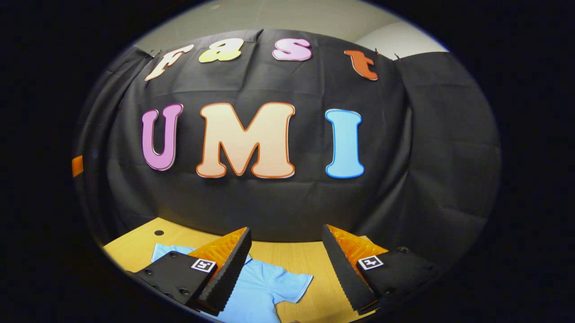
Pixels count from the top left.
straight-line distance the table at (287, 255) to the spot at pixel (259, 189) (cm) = 31.0
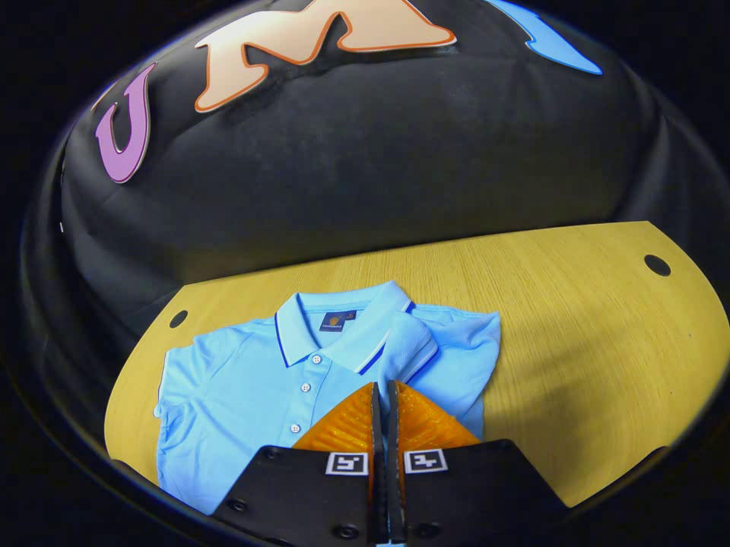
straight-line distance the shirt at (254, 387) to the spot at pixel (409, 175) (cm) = 33.0
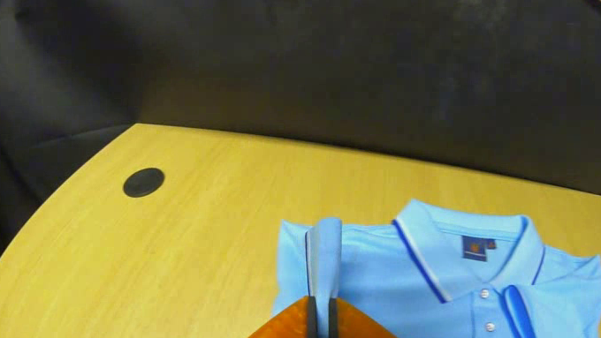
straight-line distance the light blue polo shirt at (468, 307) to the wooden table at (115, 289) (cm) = 28.7
